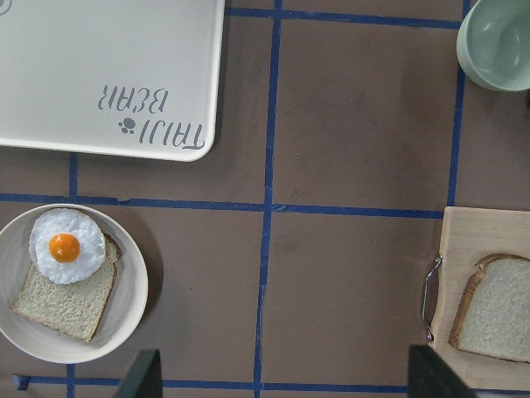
1. If a tool must reach the orange yolk from the side not facing the dark brown crust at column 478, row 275, is that right or left, from the camera's view?
Left.
2. Which way should the camera turn, left or right, for the dark brown crust to leave the frame before whatever is at the centre of the current view does?
Left.
3. Suppose the image is mirrored across its vertical midline. Is the orange yolk then left or right of centre?
Right.
